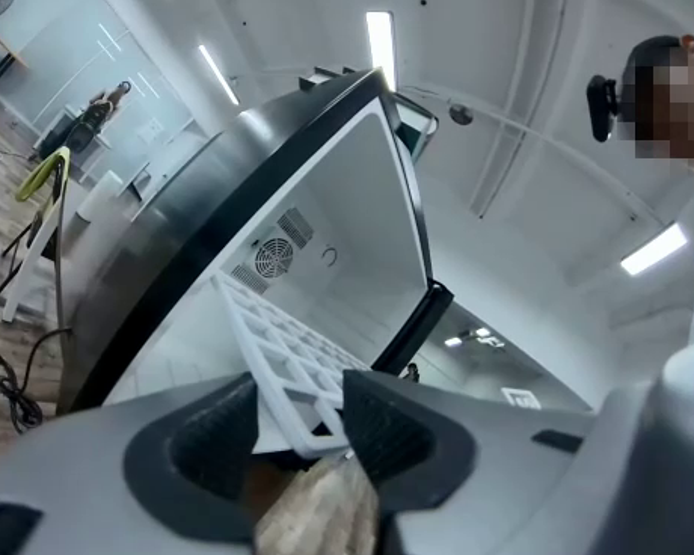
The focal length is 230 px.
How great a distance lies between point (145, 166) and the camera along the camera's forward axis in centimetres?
298.0

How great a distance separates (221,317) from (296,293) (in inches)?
6.52

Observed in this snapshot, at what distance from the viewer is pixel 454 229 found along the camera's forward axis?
285.5 centimetres

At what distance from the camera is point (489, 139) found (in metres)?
2.04

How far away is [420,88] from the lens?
2.04 m

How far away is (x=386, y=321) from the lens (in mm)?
446

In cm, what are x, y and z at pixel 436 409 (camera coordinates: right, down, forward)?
(3.3, 4.6, 7.5)

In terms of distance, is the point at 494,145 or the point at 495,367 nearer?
the point at 494,145

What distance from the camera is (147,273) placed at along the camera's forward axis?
121 millimetres

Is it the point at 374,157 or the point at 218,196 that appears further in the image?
the point at 374,157

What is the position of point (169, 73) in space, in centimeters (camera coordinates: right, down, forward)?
(-306.0, -375.5, 240.0)

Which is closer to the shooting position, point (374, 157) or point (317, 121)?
point (317, 121)

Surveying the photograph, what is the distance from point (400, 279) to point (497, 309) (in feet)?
8.74

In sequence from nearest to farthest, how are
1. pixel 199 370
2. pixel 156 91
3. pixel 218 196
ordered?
1. pixel 218 196
2. pixel 199 370
3. pixel 156 91

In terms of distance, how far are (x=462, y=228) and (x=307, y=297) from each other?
9.514 feet

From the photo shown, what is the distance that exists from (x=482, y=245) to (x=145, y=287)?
3.23 m

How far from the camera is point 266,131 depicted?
171 mm

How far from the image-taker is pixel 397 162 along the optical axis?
0.22m

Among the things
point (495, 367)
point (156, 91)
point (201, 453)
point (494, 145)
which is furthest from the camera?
point (495, 367)

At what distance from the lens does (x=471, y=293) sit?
8.615 ft

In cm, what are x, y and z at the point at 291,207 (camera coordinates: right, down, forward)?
(-9.6, -12.6, 38.5)

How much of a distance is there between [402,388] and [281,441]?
0.38 m

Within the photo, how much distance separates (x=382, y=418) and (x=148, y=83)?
17.637 ft
